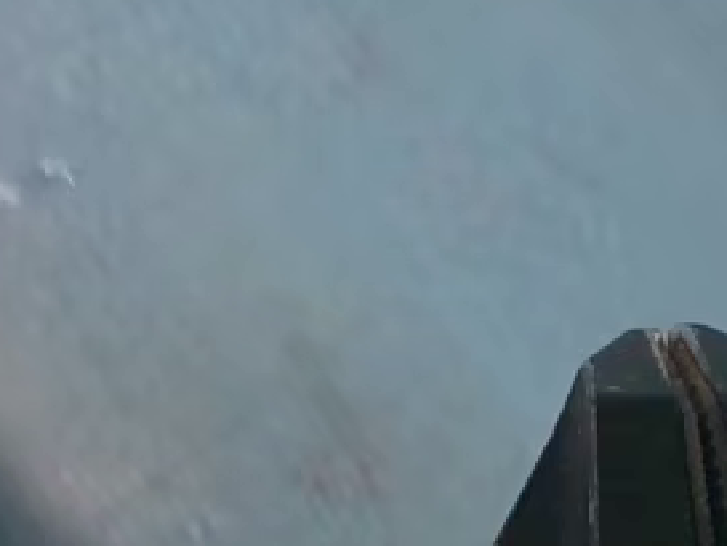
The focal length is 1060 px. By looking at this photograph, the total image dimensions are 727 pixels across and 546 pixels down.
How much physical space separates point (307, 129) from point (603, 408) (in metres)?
0.120

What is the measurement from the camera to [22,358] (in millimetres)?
164

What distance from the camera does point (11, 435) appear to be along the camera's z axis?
159 millimetres

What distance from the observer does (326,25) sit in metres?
0.200

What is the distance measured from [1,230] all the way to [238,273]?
0.036 metres

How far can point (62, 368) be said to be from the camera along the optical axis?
6.45 inches

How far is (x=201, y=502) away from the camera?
157mm

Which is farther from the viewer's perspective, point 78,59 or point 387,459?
point 78,59

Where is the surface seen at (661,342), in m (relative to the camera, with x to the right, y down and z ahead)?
(0.027, 0.006, 0.093)

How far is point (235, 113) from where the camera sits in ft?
0.619

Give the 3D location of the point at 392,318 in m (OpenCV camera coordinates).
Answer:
(0.005, 0.007, 0.173)

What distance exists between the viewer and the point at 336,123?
19.0cm

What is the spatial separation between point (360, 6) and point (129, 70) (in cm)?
4.4

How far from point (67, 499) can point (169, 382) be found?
0.021 meters

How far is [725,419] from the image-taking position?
0.238 feet

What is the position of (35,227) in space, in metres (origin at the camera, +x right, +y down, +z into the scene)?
(-0.050, -0.007, 0.174)

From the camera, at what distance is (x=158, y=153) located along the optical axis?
18.3 centimetres

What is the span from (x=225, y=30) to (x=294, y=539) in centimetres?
9.3

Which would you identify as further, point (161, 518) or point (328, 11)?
point (328, 11)

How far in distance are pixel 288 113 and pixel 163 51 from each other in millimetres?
25
